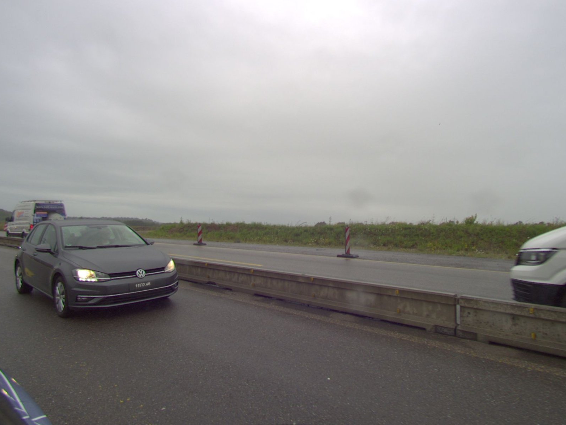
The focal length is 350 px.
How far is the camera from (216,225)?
3599cm

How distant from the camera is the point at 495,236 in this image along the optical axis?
17.9 metres

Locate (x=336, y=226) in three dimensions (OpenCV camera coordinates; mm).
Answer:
(4493, 1159, 29623)

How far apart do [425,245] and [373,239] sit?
11.9 ft

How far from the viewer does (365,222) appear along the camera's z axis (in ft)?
77.6

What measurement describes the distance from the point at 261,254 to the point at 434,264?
22.9 feet

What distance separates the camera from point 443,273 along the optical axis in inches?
381

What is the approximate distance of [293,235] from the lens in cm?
2645

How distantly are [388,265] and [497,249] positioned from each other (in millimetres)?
8944

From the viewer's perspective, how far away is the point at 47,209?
1953 cm

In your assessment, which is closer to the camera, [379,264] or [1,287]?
[1,287]

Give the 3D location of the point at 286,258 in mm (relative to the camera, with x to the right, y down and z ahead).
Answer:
(121, 1752, 13988)

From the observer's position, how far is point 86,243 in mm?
7592

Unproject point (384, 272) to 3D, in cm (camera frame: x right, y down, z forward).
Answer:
(291, 166, 1004)

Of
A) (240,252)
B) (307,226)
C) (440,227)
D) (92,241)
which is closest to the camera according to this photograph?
(92,241)

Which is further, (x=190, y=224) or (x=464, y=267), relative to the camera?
(x=190, y=224)

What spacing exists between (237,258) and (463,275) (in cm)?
797

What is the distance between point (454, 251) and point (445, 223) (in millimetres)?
6016

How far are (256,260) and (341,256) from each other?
3.40m

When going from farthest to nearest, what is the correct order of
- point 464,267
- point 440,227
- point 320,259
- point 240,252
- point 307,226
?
point 307,226 > point 440,227 > point 240,252 > point 320,259 > point 464,267

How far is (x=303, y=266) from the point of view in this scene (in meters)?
11.4

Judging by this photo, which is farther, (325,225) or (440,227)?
(325,225)

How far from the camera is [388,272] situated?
32.7 ft
